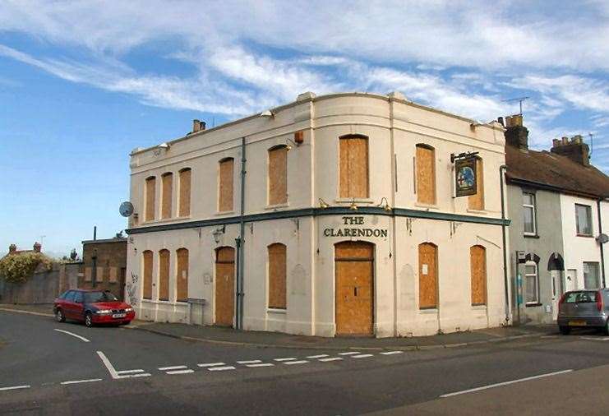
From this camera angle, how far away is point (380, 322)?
1745cm

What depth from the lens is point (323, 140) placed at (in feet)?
60.1

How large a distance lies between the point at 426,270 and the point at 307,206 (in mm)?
4694

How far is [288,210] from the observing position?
740 inches

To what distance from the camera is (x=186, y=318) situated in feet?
74.6

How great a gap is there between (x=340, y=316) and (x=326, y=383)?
7.53m

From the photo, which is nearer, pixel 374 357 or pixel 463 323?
pixel 374 357

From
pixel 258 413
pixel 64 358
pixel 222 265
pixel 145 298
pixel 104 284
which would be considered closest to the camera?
pixel 258 413

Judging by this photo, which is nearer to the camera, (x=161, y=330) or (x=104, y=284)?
(x=161, y=330)

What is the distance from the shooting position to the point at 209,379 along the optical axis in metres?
10.5

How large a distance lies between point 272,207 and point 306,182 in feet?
5.72

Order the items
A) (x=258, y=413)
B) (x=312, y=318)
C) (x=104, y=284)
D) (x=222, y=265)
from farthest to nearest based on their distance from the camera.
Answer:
(x=104, y=284) → (x=222, y=265) → (x=312, y=318) → (x=258, y=413)

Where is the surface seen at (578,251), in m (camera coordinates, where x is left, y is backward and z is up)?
(-12.53, -25.56, -2.01)

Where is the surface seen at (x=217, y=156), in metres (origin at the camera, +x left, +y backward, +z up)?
(3.45, -22.09, 2.03)

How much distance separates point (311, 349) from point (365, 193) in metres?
5.53

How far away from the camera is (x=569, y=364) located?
11859mm

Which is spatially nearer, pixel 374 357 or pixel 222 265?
pixel 374 357

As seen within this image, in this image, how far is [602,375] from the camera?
10.4 meters

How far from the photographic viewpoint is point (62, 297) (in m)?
24.6

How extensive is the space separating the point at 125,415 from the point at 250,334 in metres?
10.9

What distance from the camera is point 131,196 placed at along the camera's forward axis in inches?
1072

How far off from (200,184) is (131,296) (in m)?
7.29

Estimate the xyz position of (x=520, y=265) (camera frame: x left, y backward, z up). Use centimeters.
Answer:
(-872, -2253, -230)
